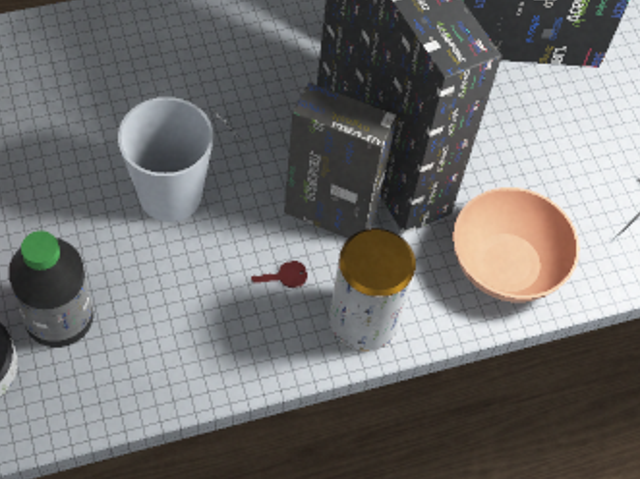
Quick one: depth of point (x=161, y=103)?
1122 millimetres

Estimate depth: point (x=337, y=109).
1044 millimetres

Please estimate how far the bowl @ (x=515, y=244) lies from the bottle @ (x=51, y=290).
449 millimetres

If I'm looking through this camera, how far away is the bottle @ (x=51, y=290)?
1020 millimetres

How far away does point (x=174, y=147) sit from the point where this was shot?
1173 millimetres

